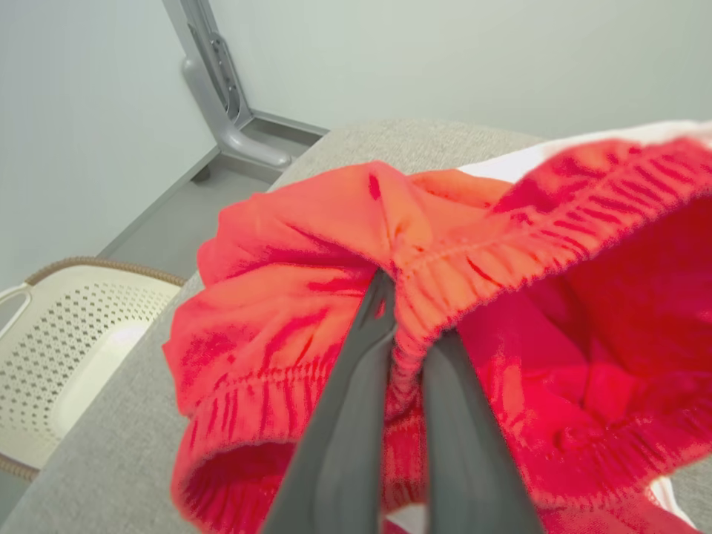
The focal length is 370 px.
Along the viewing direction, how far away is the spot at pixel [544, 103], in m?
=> 0.509 m
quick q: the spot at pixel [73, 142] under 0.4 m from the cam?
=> Nope
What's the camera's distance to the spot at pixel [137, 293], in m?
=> 0.566 m
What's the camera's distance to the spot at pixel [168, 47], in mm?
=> 586 mm
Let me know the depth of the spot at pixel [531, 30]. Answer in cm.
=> 44.9 cm
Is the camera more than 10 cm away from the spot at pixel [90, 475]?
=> Yep
